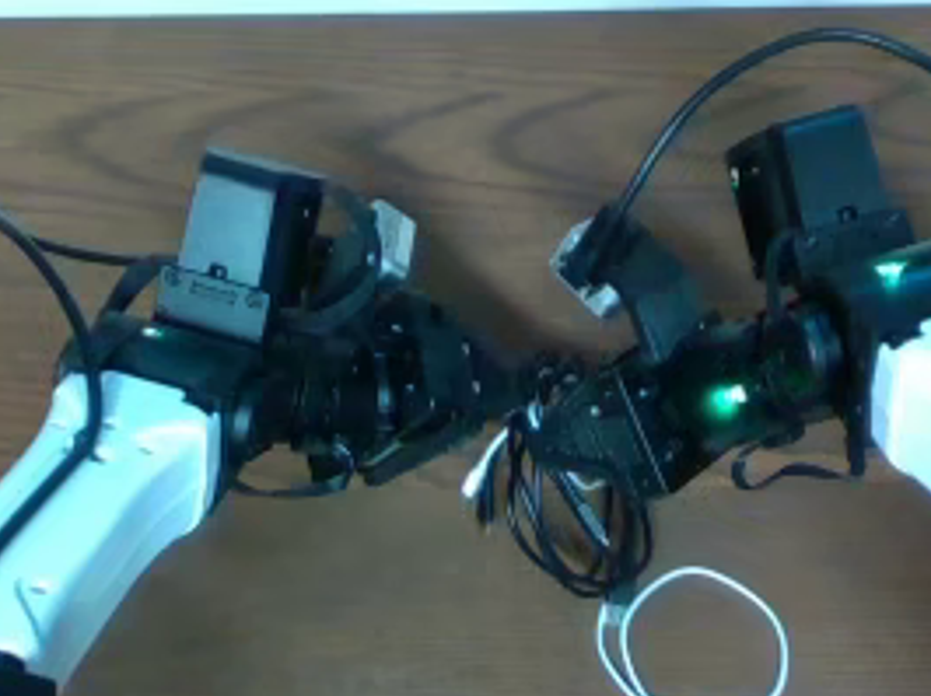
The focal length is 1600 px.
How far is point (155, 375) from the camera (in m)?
0.625
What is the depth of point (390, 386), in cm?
76.2
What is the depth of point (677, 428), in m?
0.748
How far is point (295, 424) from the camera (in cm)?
73.9
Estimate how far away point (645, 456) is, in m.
0.737
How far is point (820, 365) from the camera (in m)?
0.622
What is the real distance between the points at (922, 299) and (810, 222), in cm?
8.3
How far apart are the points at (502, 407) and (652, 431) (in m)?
0.090
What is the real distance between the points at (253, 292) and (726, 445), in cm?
23.4
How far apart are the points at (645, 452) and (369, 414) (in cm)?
13.1
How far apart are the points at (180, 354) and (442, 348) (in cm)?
17.1
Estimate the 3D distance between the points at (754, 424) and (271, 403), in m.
0.223
